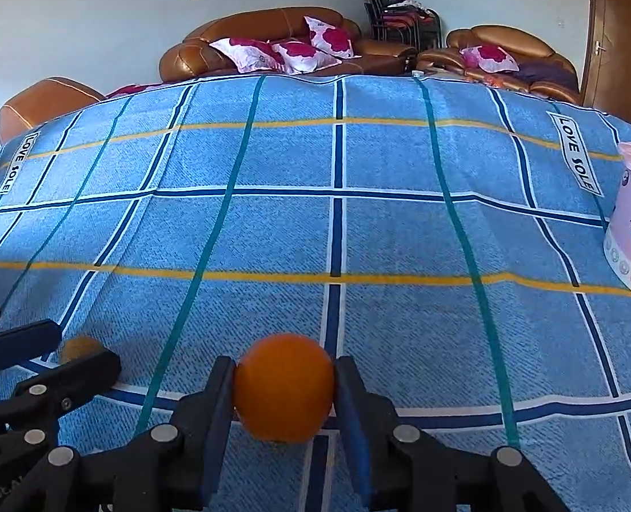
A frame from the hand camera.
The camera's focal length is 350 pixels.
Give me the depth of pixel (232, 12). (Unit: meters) I'd estimate 2.302 meters.
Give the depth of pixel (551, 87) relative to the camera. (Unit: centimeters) It's roughly 221.9 centimeters from the lens.
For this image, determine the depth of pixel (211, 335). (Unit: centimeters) 16.4 centimeters, roughly.
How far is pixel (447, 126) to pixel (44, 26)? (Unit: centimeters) ~244.4 centimeters
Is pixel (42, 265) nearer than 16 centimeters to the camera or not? no
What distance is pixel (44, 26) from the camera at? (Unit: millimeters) Pixel (44, 26) sits about 1324 millimeters away.
